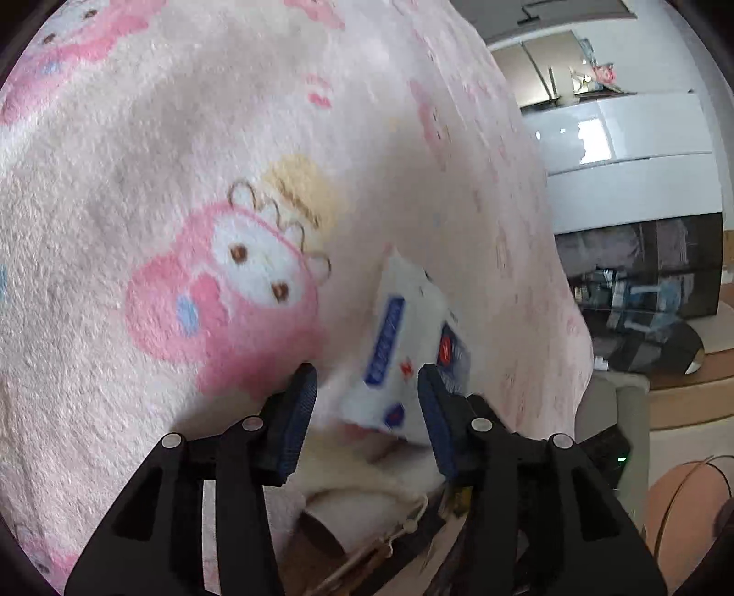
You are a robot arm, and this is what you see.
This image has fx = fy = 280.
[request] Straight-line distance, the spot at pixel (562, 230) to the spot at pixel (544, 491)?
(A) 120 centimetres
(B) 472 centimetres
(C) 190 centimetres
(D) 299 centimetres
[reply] C
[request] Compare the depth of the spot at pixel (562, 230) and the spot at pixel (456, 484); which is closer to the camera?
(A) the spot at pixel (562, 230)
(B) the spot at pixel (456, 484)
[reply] B
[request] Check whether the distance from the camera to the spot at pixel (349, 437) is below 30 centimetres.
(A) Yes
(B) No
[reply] A
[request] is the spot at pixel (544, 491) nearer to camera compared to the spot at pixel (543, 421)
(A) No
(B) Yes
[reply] B
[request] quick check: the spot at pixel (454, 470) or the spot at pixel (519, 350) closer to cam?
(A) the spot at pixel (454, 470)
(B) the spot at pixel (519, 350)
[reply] A
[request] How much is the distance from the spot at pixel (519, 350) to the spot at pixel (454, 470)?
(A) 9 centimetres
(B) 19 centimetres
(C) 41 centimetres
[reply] C
